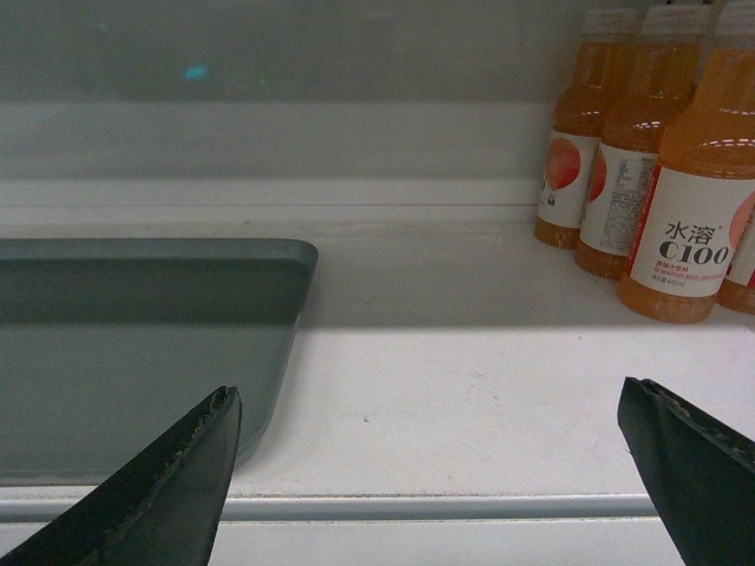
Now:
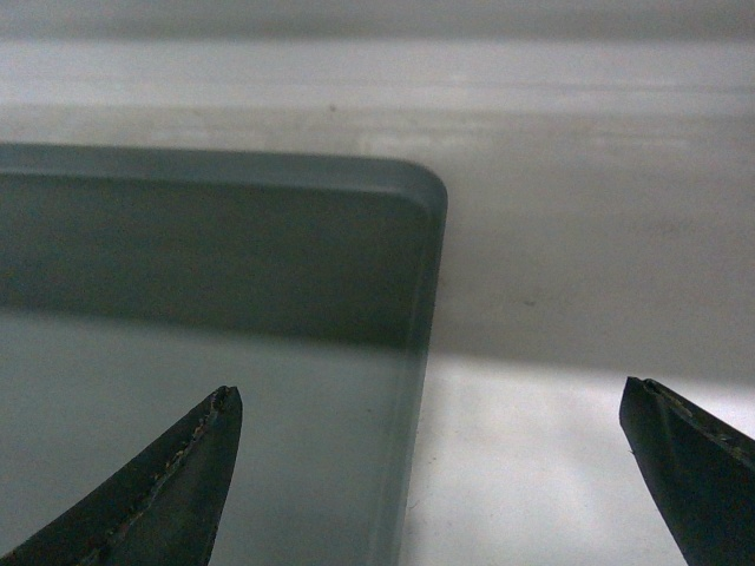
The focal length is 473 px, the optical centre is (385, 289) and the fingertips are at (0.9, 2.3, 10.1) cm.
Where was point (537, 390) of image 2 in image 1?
[368, 337]
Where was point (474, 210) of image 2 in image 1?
[336, 265]
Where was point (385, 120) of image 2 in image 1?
[283, 227]
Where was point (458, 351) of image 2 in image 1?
[321, 325]
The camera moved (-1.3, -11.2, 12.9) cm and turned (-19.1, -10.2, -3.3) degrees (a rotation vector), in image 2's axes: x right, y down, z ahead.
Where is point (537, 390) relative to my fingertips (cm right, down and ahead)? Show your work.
Match in image 1: (368, 337)
Lens distortion: small
With the camera's turn undone = (368, 337) rotated by (19.1, 10.2, 3.3) degrees = (456, 178)
Parallax in y = 178 - 390 = -212 px
Pixels from centre = 178 - 289 = -111 px
Depth = (focal length · move down - pixels from centre · move ahead) / parallax = (473 · (-11.2) - (-111) · 12.9) / (-212) = (-5297.6 - (-1431.9)) / (-212) = -3865.7 / (-212) = 18.2 cm
Right of the camera = (x - centre x) · depth / focal length = (537 - 385) · 18.2 / 473 = 5.8 cm
Down from the camera = (y - centre y) · depth / focal length = (390 - 289) · 18.2 / 473 = 3.9 cm
From the fingertips = (right, down, depth) - fingertips = (5.8, 3.9, 18.2) - (0.9, 2.3, 10.1) = (4.9, 1.6, 8.1) cm
Is that point where the fingertips would close? no
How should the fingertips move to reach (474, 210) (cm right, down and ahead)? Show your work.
Match in image 1: (336, 265)
Lens distortion: small
With the camera's turn undone = (336, 265) rotated by (19.1, 10.2, 3.3) degrees = (427, 97)
Parallax in y = 97 - 210 = -113 px
Pixels from centre = 97 - 289 = -192 px
Depth = (focal length · move down - pixels from centre · move ahead) / parallax = (473 · (-11.2) - (-192) · 12.9) / (-113) = (-5297.6 - (-2476.8)) / (-113) = -2820.8 / (-113) = 25.0 cm
Right of the camera = (x - centre x) · depth / focal length = (474 - 385) · 25.0 / 473 = 4.7 cm
Down from the camera = (y - centre y) · depth / focal length = (210 - 289) · 25.0 / 473 = -4.2 cm
From the fingertips = (right, down, depth) - fingertips = (4.7, -4.2, 25.0) - (0.9, 2.3, 10.1) = (3.8, -6.5, 14.9) cm
Is that point where the fingertips would close? no
